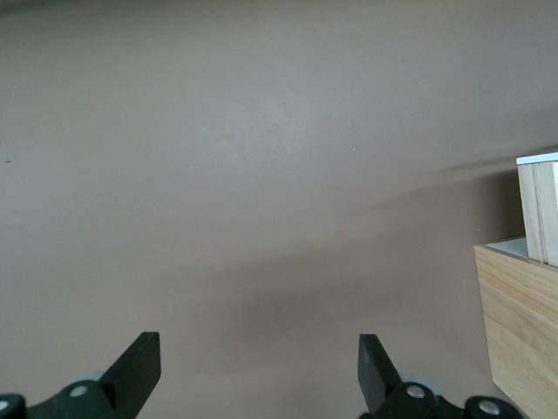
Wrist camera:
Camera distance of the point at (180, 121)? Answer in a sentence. From the viewpoint of this photo, the point at (180, 121) is 556mm away.
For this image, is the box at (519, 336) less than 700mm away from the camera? Yes
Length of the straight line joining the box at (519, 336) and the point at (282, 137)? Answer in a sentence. Measured in 3D, the distance from the box at (519, 336) to the point at (282, 137) is 473mm.
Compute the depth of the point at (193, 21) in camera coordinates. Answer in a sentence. From the viewpoint of this photo, the point at (193, 21) is 539mm away.
